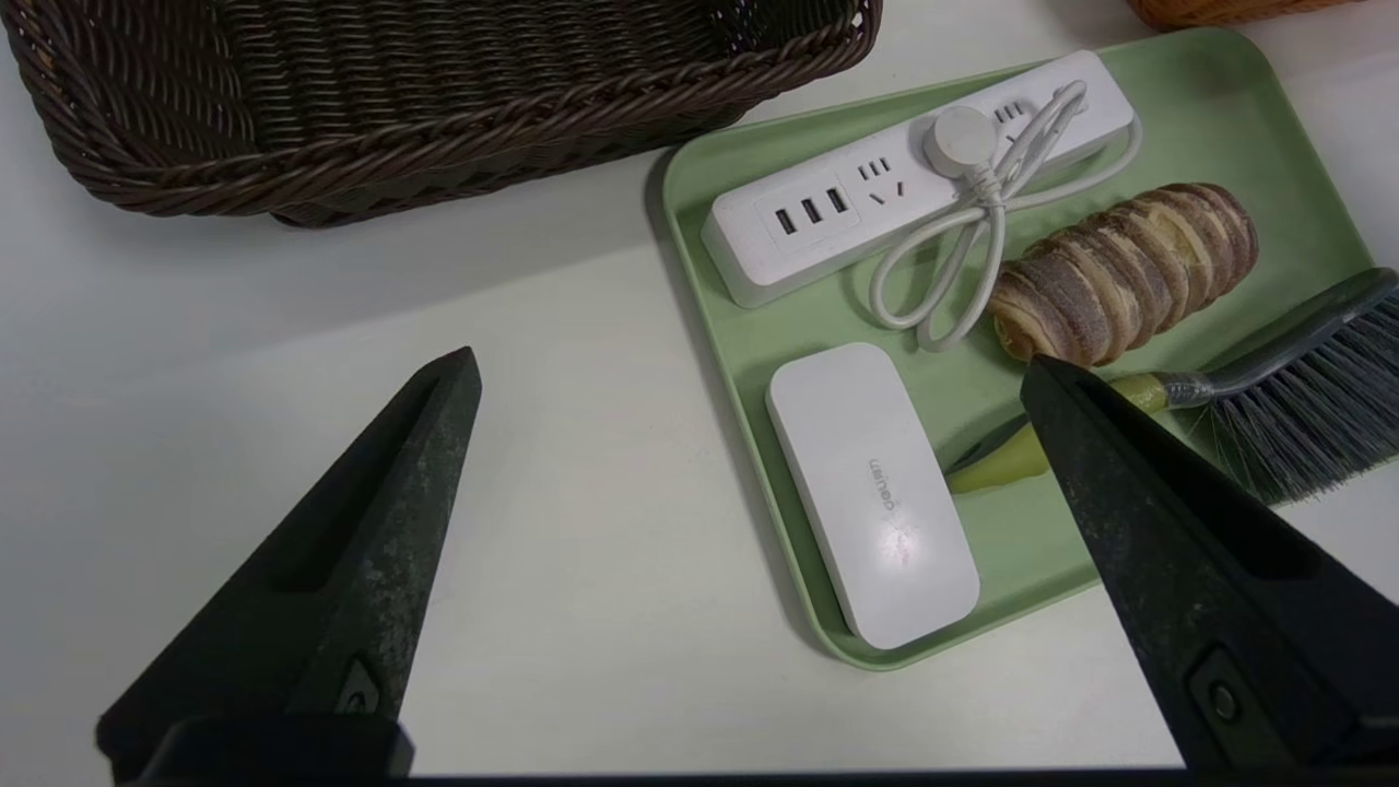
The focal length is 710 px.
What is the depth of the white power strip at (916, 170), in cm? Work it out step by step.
True size ≈ 4.8 cm
Edge pixels: (896, 126), (936, 213)
Size in pixels = √((936 - 896)² + (213 - 126)²) = 96 px
Depth = focal length × true size / size in pixels = 710 × 4.8 / 96 = 35.5 cm
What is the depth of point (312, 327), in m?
0.317
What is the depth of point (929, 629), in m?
0.297
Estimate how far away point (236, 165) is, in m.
0.226
